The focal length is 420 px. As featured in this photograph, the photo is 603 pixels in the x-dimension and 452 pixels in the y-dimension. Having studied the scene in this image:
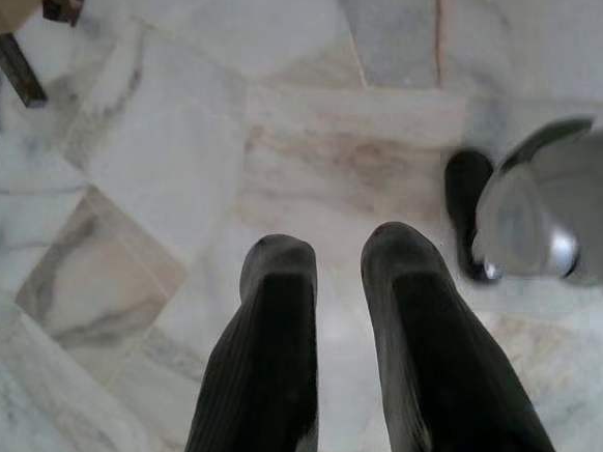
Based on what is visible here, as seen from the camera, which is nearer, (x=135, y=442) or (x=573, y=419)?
(x=573, y=419)

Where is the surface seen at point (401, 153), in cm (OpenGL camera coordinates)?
(14.7, 10.5, -61.7)

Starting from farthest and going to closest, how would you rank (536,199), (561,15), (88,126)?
(88,126) → (561,15) → (536,199)

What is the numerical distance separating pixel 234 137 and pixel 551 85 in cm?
45.8

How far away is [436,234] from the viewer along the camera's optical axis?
0.624m

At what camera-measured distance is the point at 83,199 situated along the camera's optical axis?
775 mm

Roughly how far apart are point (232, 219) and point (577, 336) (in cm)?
54.7

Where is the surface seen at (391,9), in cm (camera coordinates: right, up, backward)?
(12.5, 30.1, -58.7)

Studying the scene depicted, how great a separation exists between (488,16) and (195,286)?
61.0 centimetres

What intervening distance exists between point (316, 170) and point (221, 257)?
22.0 centimetres

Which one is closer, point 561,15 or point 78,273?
point 561,15

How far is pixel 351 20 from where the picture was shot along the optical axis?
1.970ft

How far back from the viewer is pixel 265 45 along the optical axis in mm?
634

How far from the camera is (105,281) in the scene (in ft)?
2.613

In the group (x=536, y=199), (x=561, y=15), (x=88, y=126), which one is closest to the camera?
(x=536, y=199)

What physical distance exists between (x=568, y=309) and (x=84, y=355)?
2.833ft

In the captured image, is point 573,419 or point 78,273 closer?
point 573,419

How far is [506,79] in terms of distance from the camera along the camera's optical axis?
1.874 feet

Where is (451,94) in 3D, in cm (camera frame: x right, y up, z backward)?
(21.0, 18.4, -58.9)

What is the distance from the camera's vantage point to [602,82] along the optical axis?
549mm

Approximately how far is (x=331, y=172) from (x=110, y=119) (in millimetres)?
389

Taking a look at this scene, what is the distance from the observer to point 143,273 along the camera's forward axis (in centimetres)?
76.6

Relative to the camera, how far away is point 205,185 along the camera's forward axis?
27.53 inches
